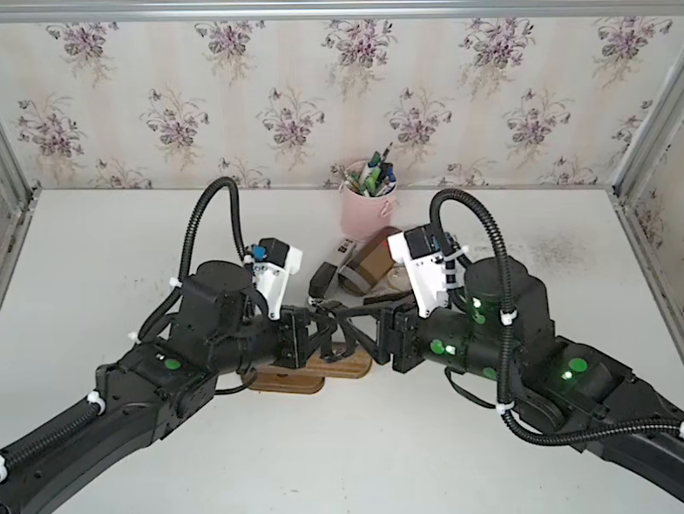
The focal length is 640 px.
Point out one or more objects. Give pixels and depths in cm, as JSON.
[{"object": "pens in bucket", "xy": [377, 177], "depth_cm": 106.9}]
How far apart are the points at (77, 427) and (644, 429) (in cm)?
45.0
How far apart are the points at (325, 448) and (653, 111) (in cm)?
82.6
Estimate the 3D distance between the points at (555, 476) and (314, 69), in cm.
72.7
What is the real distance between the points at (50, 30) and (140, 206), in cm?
35.5
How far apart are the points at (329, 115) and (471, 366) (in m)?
0.654
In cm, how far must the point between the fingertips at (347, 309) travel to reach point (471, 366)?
16.6
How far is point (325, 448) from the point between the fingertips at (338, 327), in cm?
21.7
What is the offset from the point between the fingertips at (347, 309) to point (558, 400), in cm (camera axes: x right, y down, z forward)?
16.4, 5.8, -19.4
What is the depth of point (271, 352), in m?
0.700
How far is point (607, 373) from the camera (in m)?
0.546
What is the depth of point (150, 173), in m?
1.218
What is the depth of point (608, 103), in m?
1.127
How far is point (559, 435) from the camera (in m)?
0.557
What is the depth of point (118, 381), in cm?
57.3
